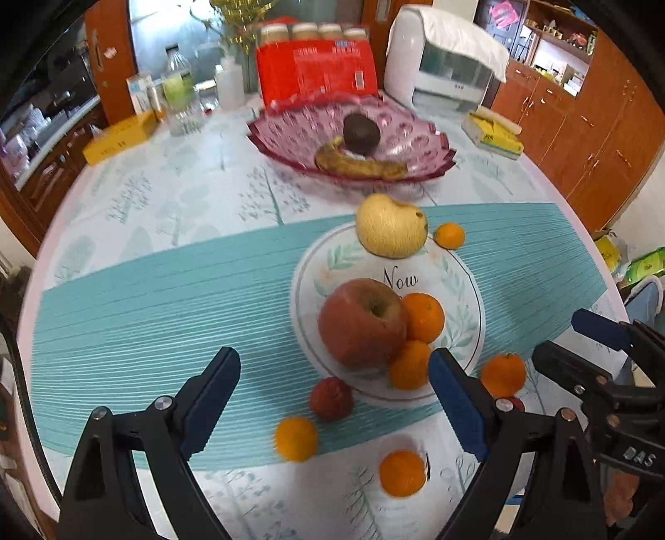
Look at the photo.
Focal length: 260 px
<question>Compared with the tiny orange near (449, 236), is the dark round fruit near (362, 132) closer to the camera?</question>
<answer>no</answer>
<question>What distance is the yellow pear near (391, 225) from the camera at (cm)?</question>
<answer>22.1</answer>
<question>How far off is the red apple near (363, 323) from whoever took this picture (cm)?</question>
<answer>16.4</answer>
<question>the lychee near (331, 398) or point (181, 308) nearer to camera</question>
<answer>lychee near (331, 398)</answer>
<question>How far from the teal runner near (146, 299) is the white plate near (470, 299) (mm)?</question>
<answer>345</answer>
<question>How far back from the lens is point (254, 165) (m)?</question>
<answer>0.333</answer>
